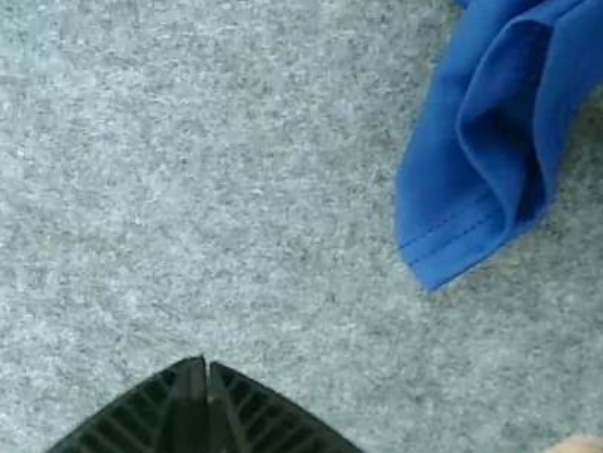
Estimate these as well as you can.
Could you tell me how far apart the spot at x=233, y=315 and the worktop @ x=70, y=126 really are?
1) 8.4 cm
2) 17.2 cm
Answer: 1) 8.4 cm
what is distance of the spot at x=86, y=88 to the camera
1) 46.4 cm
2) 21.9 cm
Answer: 2) 21.9 cm
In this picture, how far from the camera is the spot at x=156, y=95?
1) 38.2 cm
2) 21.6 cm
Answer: 2) 21.6 cm
